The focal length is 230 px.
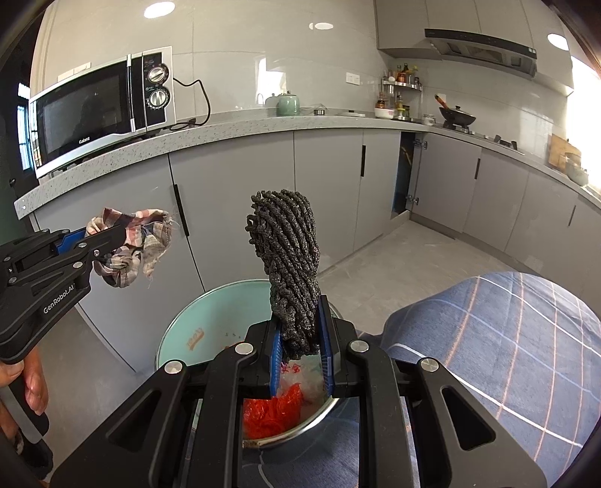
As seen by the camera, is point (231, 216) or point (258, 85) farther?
point (258, 85)

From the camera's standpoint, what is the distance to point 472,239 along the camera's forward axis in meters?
1.355

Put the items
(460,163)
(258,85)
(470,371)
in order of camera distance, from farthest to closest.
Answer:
(460,163), (258,85), (470,371)

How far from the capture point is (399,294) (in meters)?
1.073

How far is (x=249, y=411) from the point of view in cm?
25.0

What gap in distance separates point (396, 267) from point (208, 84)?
4.639 ft

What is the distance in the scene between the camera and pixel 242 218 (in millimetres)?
689

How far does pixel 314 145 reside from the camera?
0.749m

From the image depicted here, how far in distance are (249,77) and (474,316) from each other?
4.404 ft

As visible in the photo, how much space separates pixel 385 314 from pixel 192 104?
1.349m

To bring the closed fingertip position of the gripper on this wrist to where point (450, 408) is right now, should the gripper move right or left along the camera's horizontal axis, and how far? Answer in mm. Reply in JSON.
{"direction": "right", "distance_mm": 47}

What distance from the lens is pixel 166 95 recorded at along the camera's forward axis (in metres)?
0.462

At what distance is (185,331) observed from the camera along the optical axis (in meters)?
0.266

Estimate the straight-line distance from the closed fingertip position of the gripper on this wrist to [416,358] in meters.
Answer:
0.145

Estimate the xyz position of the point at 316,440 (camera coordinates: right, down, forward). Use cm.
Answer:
(1.7, 16.6, 14.6)

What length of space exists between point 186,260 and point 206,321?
375 mm

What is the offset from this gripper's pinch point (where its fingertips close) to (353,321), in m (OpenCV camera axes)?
(0.245, 0.293, 0.825)

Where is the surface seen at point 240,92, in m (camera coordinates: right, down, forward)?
(-0.298, -0.811, 1.001)

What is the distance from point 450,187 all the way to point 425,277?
0.732 metres

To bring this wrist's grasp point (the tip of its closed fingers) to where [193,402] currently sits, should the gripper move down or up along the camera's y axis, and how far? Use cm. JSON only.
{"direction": "down", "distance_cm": 1.8}

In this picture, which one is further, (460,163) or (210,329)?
(460,163)

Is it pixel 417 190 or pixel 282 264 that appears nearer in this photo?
pixel 282 264

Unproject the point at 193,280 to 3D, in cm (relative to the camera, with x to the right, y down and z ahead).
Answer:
(-31.9, 10.6, 65.9)

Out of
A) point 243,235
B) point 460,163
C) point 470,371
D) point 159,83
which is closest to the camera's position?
point 470,371

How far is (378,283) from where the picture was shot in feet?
3.772

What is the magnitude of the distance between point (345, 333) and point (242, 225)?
0.649m

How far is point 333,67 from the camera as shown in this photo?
126.0cm
